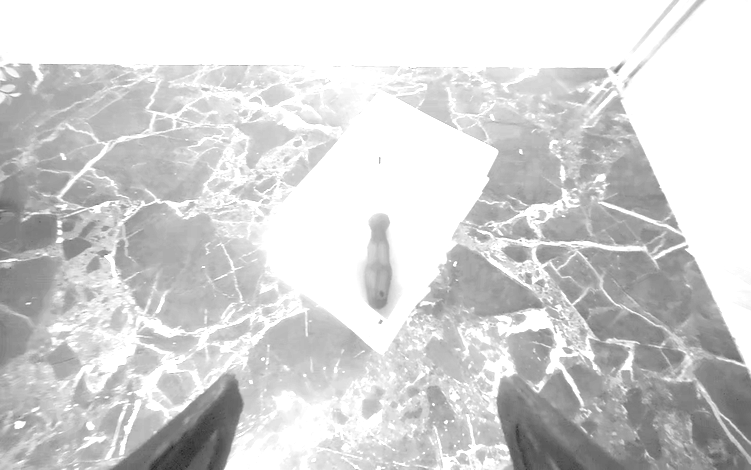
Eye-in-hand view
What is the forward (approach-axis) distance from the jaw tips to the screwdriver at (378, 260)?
14.6 cm
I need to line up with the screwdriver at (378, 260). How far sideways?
right by 0.7 cm
